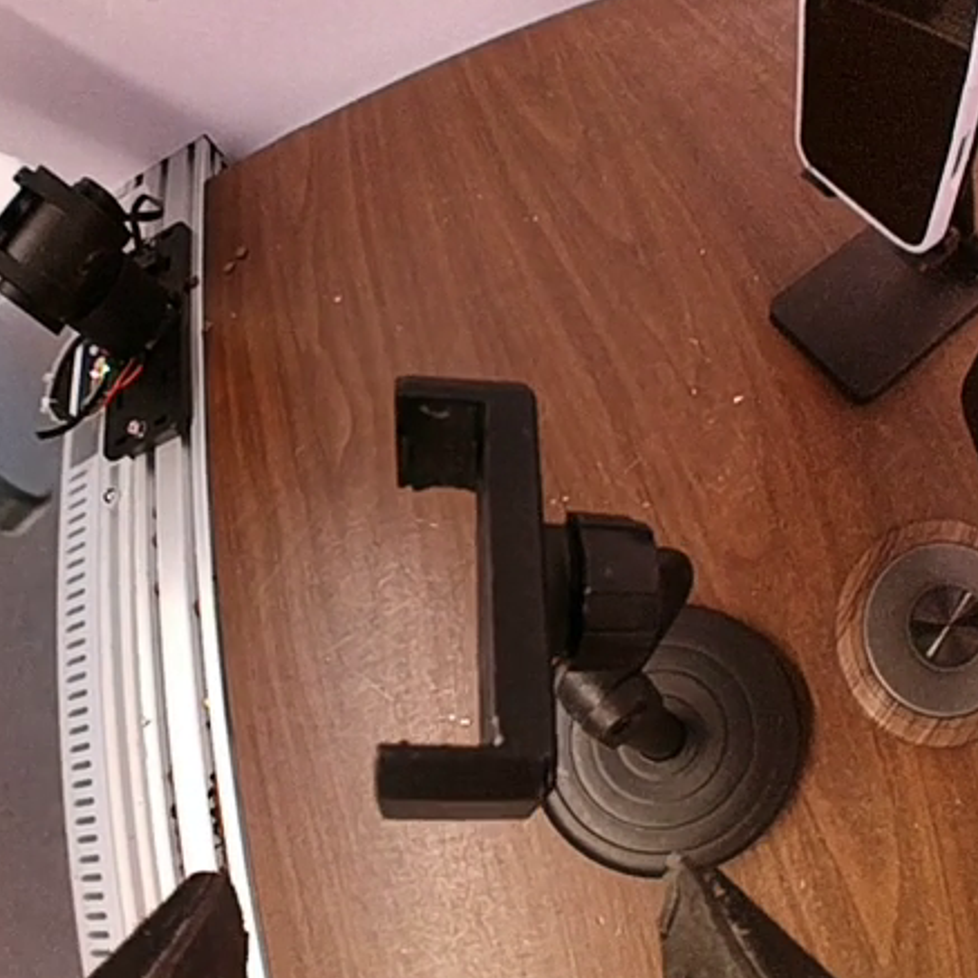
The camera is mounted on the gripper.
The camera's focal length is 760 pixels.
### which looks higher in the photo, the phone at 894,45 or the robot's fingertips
the phone at 894,45

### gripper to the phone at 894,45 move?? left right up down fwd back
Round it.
6in to the right / 6in up / 7in forward

